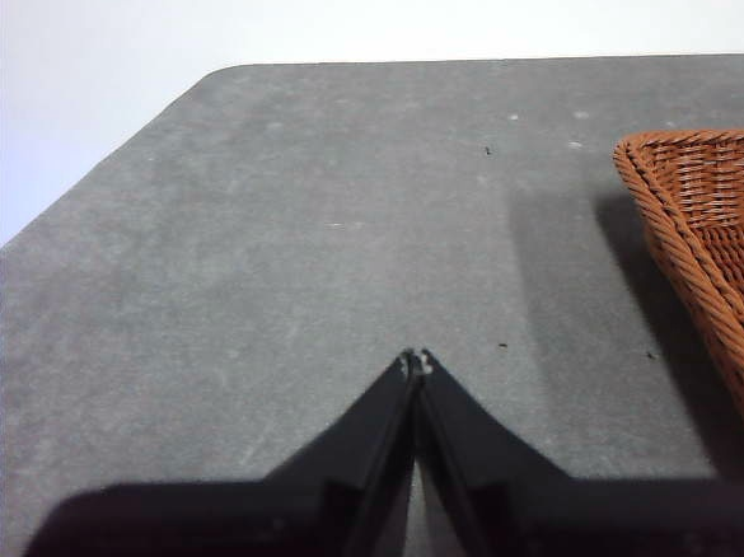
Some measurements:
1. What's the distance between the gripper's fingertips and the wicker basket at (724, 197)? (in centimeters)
32.2 cm
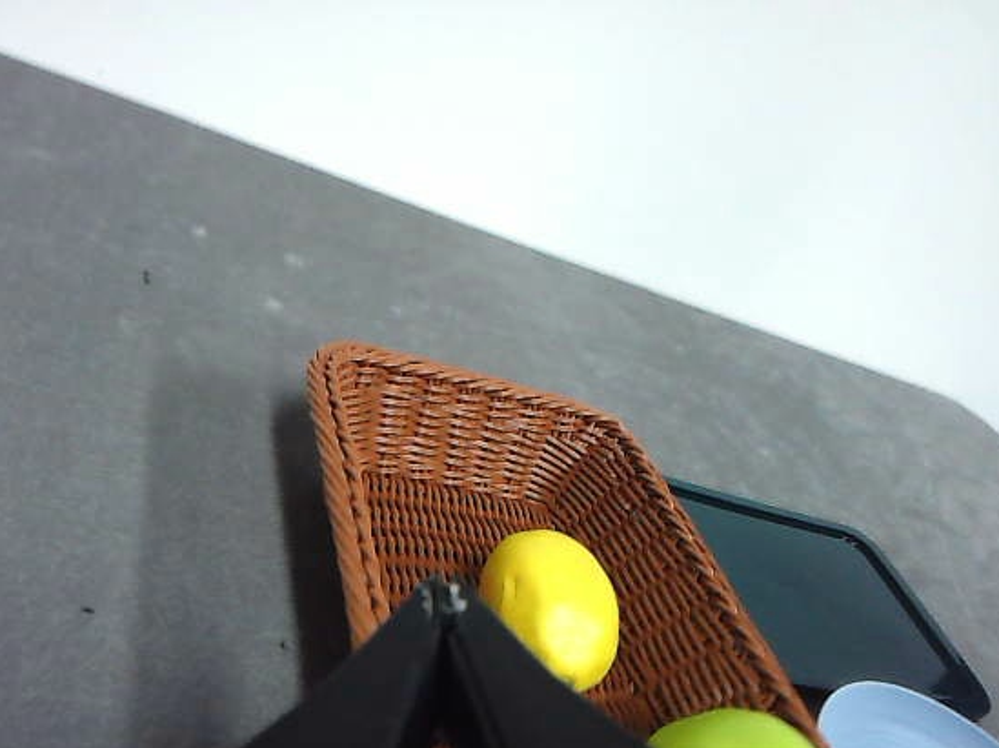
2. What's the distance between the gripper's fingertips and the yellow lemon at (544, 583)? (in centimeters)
20.8 cm
